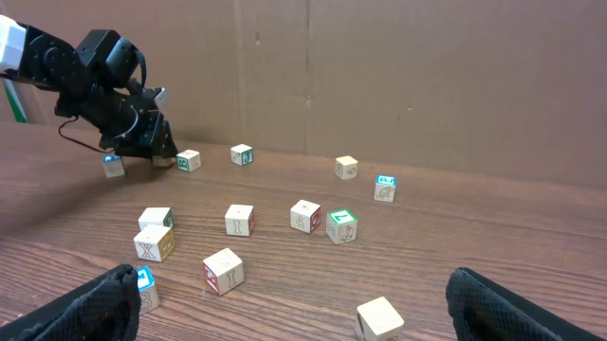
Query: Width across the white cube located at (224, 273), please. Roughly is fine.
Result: 4 centimeters
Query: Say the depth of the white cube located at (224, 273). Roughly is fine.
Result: 31 centimeters
